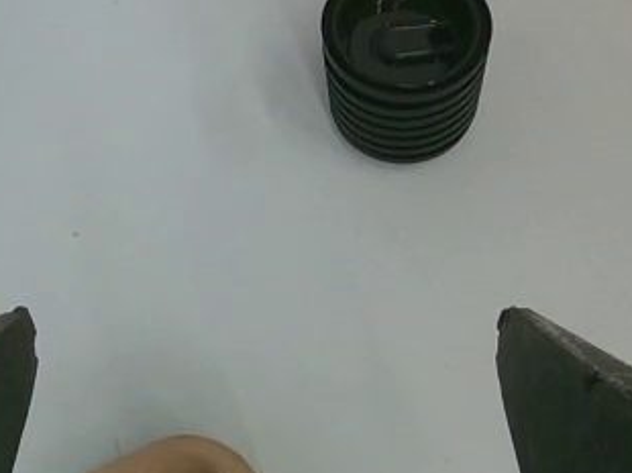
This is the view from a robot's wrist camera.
The surface at x=547, y=88 appears at a camera distance of five hundred two millimetres.
The surface at x=537, y=398 lies at a distance from the surface at x=420, y=17 of about three hundred fifty-two millimetres.
A string stretched from the surface at x=9, y=294 to the surface at x=547, y=88 would measure three hundred sixty-one millimetres.
